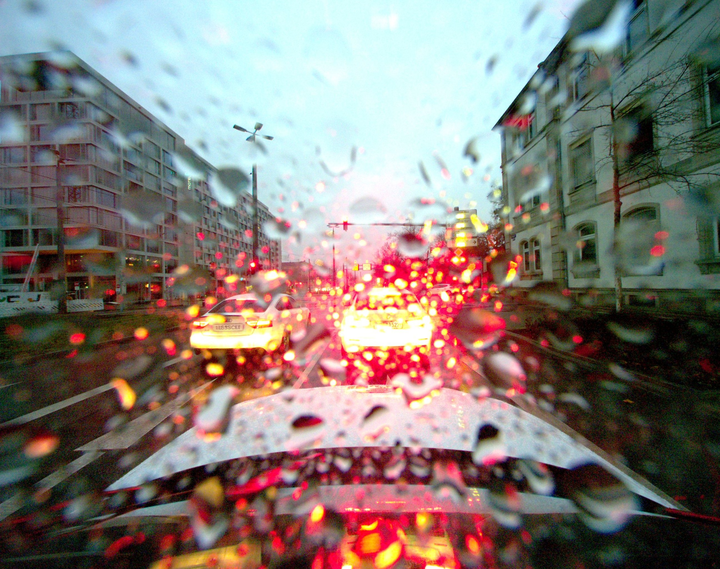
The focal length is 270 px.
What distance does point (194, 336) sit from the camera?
5.20m

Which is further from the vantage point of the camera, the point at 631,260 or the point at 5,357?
the point at 631,260

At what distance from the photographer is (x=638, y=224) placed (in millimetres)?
9744

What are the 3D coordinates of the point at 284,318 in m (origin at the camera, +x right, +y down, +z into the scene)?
(-1.76, 0.78, 5.92)

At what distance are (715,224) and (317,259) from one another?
45.3 meters

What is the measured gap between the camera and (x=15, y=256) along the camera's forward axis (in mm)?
44603

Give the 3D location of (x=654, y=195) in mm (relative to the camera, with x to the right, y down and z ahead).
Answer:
(9670, -2879, 9012)

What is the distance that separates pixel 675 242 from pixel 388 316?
33.2 ft

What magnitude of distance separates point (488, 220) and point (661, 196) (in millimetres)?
7359

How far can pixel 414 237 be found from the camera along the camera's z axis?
55.1 ft

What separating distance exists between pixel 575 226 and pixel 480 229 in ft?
14.9

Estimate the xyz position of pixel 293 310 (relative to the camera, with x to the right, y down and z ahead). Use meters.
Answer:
(-1.86, 0.71, 7.00)

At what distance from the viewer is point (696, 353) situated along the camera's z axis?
170 inches

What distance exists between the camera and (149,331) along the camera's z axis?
9.21 metres

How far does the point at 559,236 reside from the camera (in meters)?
13.2

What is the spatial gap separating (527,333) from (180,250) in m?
67.7

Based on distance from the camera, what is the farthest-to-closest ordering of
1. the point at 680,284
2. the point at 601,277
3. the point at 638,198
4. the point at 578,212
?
the point at 578,212
the point at 601,277
the point at 638,198
the point at 680,284

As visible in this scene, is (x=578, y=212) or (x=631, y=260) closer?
(x=631, y=260)

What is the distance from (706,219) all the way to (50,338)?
66.7ft

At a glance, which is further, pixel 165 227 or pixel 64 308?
pixel 165 227

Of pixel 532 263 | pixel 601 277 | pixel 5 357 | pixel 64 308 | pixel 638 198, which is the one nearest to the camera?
pixel 5 357

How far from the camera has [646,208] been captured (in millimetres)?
9407

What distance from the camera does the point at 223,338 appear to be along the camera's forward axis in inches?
201
